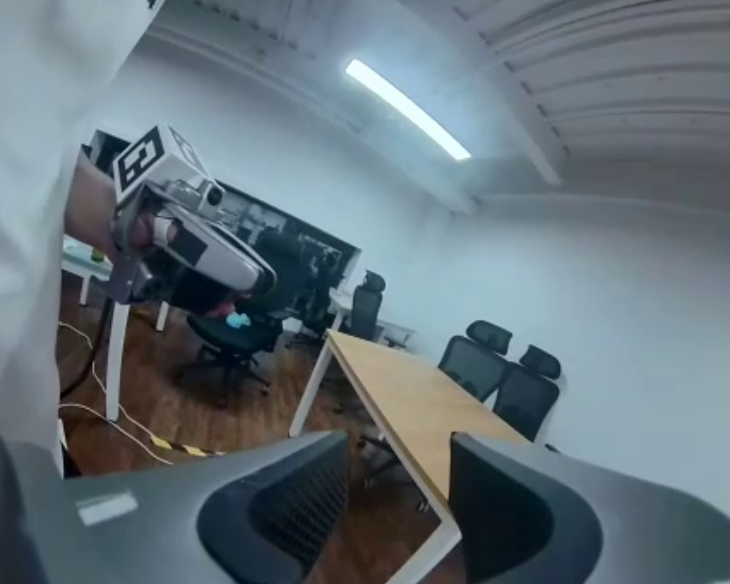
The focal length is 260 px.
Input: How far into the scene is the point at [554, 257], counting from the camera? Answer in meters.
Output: Around 1.435 m.
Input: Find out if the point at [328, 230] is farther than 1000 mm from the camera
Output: Yes.
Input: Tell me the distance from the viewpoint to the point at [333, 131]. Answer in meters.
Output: Roughly 2.300 m from the viewpoint.
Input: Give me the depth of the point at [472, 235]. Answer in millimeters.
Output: It's about 2186 mm away.
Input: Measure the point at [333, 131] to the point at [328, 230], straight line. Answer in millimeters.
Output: Roughly 959 mm.
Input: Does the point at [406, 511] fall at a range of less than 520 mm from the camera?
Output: No.
